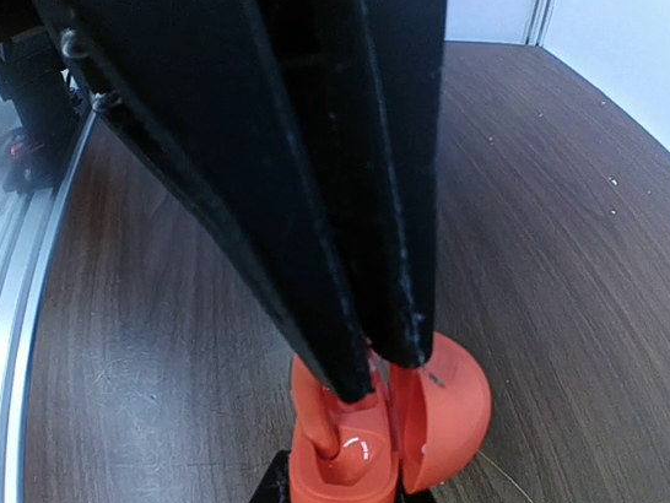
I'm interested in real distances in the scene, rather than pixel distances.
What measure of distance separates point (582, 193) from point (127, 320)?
396mm

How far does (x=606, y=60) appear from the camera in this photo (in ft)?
1.686

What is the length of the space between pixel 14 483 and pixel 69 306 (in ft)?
0.417

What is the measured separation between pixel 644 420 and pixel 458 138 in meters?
0.301

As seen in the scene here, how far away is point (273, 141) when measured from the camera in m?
0.037

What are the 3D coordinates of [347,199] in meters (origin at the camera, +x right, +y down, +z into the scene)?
(0.002, -0.006, 0.049)

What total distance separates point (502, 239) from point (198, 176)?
0.300 metres

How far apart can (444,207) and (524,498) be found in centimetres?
21.9

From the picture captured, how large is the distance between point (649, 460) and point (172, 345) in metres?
0.306

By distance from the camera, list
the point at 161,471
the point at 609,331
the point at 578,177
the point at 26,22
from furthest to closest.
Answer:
the point at 578,177, the point at 609,331, the point at 161,471, the point at 26,22

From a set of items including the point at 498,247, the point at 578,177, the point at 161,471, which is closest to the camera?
the point at 161,471

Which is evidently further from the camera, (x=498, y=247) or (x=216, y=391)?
(x=498, y=247)

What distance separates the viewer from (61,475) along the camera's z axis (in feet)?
0.567

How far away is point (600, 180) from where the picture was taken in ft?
1.186

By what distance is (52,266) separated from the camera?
0.266m

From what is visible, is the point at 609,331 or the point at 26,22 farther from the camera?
the point at 609,331

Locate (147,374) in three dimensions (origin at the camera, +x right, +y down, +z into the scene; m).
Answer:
(-0.109, 0.072, 0.220)

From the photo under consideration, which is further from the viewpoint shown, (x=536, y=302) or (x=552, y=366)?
(x=536, y=302)

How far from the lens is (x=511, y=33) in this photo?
25.49 inches

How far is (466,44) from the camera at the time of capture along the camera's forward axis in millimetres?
582

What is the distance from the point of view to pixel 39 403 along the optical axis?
0.199m

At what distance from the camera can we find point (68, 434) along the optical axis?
0.189m

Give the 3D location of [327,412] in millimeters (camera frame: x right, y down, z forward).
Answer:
(-2, 31, 77)
